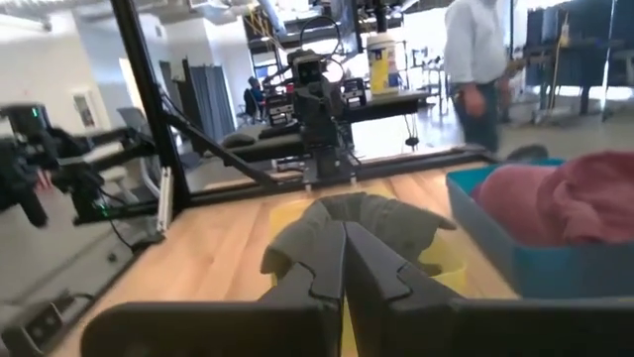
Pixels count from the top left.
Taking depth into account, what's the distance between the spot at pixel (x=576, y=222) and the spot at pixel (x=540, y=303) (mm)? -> 339 mm
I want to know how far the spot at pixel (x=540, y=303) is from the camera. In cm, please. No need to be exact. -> 4 cm
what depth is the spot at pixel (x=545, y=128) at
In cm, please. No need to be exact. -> 393 cm
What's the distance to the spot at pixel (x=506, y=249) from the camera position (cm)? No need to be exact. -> 33 cm
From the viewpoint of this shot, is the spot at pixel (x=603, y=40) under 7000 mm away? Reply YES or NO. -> YES
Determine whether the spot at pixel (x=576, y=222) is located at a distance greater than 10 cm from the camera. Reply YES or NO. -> YES
